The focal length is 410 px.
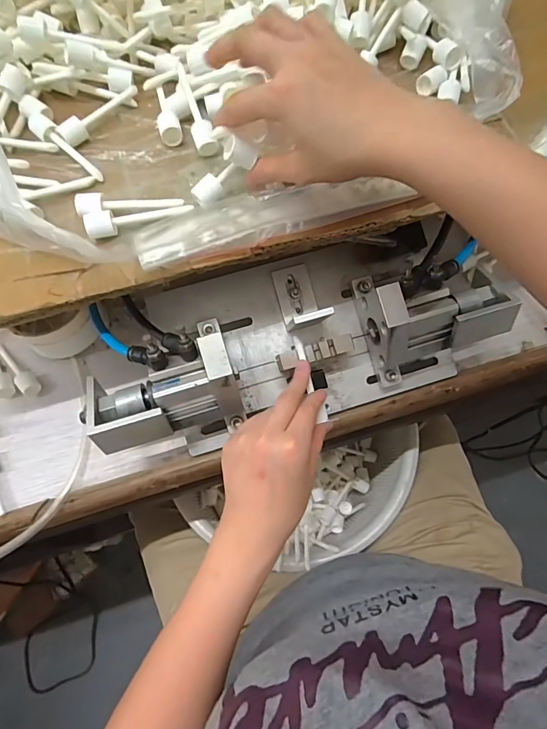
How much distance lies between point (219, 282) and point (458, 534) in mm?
414

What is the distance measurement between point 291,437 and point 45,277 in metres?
0.224

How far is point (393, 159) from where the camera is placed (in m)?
0.239

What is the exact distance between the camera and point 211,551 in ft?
1.014

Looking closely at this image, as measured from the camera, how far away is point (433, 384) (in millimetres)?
423

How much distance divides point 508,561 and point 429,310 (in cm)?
35.2

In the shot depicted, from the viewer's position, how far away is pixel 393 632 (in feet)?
0.813

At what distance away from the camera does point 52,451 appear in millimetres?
414

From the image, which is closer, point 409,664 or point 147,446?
point 409,664

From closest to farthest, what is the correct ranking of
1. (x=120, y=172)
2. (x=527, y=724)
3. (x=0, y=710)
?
1. (x=527, y=724)
2. (x=120, y=172)
3. (x=0, y=710)

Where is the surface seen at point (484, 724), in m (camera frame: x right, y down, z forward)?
(0.092, 0.157, 0.180)

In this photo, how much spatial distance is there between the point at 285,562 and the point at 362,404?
0.254 meters

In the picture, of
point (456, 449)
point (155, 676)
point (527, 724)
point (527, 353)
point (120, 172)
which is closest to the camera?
point (527, 724)

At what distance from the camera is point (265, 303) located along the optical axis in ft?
1.335

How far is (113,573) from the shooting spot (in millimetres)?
1011

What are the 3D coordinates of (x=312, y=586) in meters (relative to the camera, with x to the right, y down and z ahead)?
(0.040, 0.228, 0.422)

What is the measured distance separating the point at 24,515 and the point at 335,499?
1.306ft

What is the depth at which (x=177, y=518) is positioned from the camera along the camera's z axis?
21.90 inches

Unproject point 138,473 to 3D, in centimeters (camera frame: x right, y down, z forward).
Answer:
(-13.0, 10.6, 39.8)

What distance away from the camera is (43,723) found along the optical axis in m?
0.939

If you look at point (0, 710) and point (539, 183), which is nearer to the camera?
point (539, 183)

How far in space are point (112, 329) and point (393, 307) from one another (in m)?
0.310

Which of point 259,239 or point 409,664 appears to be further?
point 259,239
